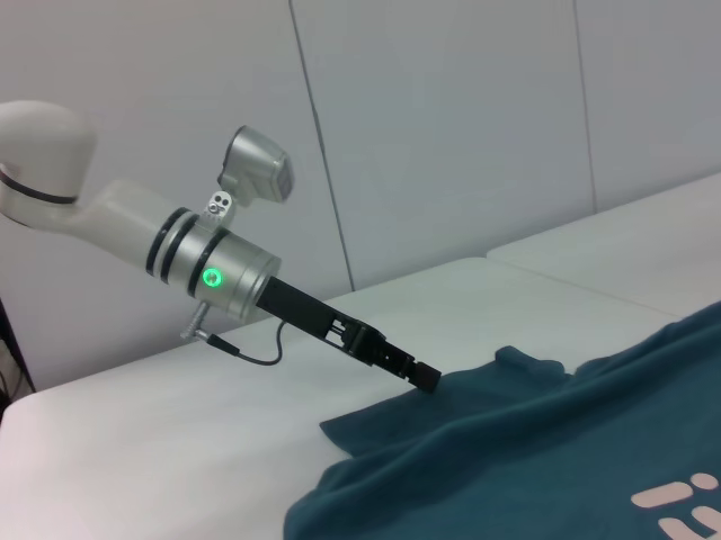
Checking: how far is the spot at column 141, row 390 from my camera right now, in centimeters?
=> 73.6 centimeters
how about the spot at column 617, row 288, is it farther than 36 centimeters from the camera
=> yes
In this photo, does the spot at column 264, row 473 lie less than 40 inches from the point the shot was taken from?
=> yes
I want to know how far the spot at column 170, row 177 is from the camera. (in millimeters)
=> 840 millimeters
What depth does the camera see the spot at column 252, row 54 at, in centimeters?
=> 83.8 centimeters
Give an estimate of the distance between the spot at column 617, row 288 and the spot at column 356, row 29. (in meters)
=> 0.454 meters
